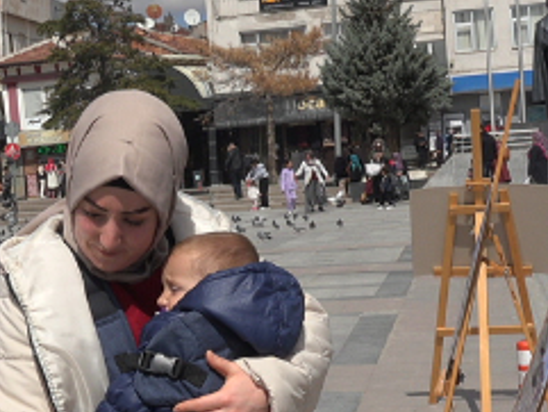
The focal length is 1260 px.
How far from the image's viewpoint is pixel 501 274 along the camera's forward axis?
6.13 meters

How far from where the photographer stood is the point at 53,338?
234 cm

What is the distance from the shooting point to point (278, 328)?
2.42 meters

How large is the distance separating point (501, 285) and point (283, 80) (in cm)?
3730

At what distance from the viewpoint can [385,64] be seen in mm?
48775

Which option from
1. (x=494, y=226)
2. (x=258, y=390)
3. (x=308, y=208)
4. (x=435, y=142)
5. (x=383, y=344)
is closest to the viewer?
(x=258, y=390)

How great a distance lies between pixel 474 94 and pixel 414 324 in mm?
46364

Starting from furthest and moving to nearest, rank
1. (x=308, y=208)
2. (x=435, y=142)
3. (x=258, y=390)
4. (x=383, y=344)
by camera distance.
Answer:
1. (x=435, y=142)
2. (x=308, y=208)
3. (x=383, y=344)
4. (x=258, y=390)

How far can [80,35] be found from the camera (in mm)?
46677

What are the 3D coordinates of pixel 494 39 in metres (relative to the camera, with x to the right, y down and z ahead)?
(9.53, -7.16, 56.16)

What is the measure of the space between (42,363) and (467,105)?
55.2 metres

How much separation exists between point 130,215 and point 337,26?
5292 cm

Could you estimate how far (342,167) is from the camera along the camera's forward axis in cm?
4004

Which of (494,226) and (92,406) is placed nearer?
(92,406)

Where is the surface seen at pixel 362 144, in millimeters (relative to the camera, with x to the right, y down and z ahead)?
(3641, -2508, 52915)

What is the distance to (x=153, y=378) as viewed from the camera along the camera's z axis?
225 centimetres

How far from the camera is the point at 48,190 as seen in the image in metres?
49.1

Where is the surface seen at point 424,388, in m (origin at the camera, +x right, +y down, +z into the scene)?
(0.98, 1.20, 8.30)

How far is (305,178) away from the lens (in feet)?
107

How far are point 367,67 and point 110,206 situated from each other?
47.0m

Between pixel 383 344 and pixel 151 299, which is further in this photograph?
pixel 383 344

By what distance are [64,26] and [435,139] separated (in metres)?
17.2
